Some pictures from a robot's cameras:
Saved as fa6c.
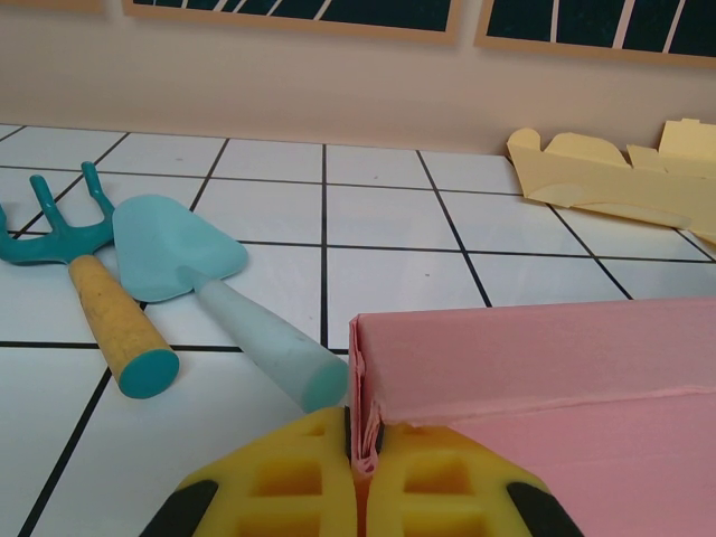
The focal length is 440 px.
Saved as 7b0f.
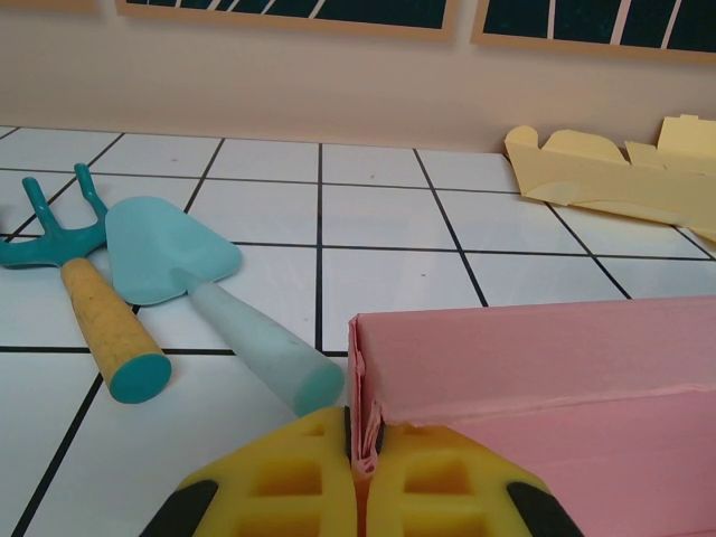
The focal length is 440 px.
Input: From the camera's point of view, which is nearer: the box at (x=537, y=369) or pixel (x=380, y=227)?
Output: the box at (x=537, y=369)
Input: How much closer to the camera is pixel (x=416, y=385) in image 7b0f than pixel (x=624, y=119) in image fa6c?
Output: 43.1 centimeters
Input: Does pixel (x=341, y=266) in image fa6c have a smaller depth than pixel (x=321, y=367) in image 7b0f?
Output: no
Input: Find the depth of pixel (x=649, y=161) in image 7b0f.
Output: 49.0 centimeters
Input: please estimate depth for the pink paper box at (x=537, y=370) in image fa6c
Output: 8.1 centimeters
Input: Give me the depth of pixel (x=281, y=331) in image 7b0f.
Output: 19.4 centimeters
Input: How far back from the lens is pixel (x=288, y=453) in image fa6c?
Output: 7.1 centimeters
